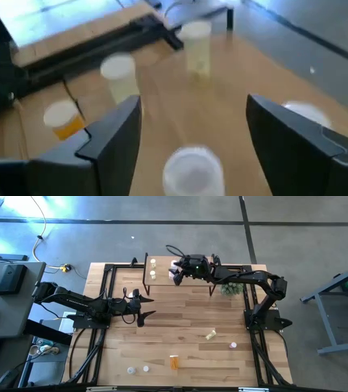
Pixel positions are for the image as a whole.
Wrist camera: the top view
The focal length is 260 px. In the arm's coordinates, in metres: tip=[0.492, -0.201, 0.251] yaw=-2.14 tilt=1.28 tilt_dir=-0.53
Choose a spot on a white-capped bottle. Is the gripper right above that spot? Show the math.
White-capped bottle: pixel (192, 172)
Going straight down, the gripper lands at: (203, 165)
Gap right in the image ≈ -0.006 m
Gap up in the image ≈ -0.003 m
Image right, in the arm's axes = (cos(yaw), sin(yaw)) = (cos(-2.14), sin(-2.14)) = (-0.539, -0.842)
Image up, in the arm's axes = (-sin(yaw), cos(yaw)) = (0.842, -0.539)
Move = gap right × image right + gap up × image up = -0.006 × (-0.539, -0.842) + (-0.003) × (0.842, -0.539) = (0.001, 0.007) m
Goal = tip + move = (0.492, -0.201) + (0.001, 0.007) = (0.493, -0.194) m
Distance to move = √(0.001² + 0.007²) = 0.007 m
Lined up (within 0.02 m)? 0.007 < 0.02, so yes
